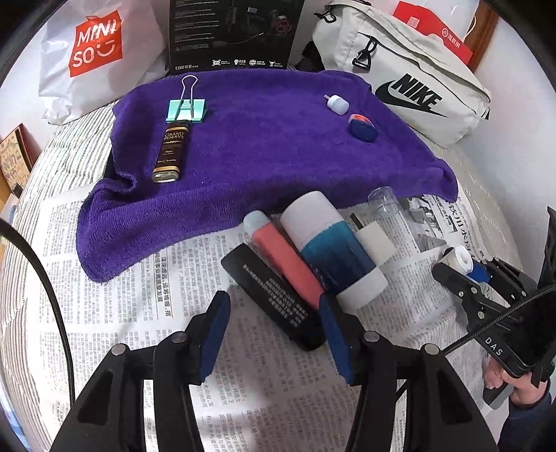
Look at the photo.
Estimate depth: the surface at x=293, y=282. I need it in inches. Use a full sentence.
The camera sees the surface at x=293, y=282 at a depth of 5.0 inches.
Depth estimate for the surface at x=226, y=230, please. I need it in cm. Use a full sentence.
The camera is separated from the surface at x=226, y=230 by 14.8 centimetres.
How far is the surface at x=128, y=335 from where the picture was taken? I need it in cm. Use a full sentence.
In this image, the depth of the surface at x=128, y=335 is roughly 10.3 centimetres.
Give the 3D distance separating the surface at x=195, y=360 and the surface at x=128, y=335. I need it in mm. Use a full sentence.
Measured in 3D, the distance from the surface at x=195, y=360 to the surface at x=128, y=335 is 75 millimetres.
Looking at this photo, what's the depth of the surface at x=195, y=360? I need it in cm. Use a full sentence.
Looking through the camera, the surface at x=195, y=360 is about 6.6 centimetres away.
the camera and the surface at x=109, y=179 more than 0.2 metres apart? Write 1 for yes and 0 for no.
0
